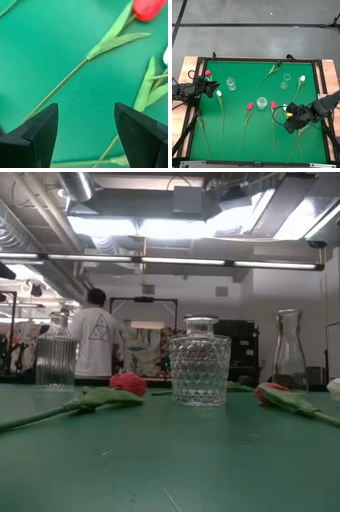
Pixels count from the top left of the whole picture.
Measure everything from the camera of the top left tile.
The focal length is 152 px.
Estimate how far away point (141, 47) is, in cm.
23.6
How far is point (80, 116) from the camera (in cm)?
27.0
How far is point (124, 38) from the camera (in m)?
0.237
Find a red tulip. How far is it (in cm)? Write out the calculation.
Position in the image: (148, 8)
Edges: (132, 10), (160, 10)
Size in the image = 160 - 132 = 28 px
Real size: about 4.0 cm
Distance from the camera = focal length * real size / size in the image = 152 * 4.0 / 28 = 21.7 cm
